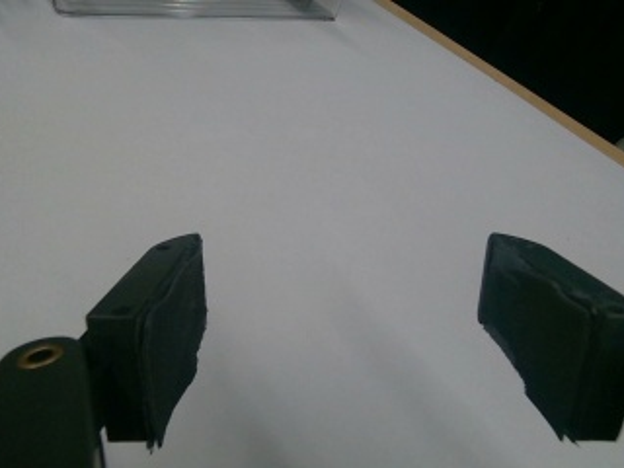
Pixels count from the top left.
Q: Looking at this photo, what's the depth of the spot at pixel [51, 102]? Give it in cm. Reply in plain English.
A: About 22.2 centimeters from the camera.
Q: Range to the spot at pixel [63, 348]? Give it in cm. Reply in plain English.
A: About 6.2 centimeters.
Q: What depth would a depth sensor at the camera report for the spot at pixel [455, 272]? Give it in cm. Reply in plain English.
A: The spot at pixel [455, 272] sits about 21.9 centimeters away.
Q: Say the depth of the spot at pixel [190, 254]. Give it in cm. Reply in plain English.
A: It's 8.6 centimeters away.
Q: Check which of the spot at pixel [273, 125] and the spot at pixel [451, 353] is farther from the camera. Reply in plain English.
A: The spot at pixel [273, 125], I'd say.
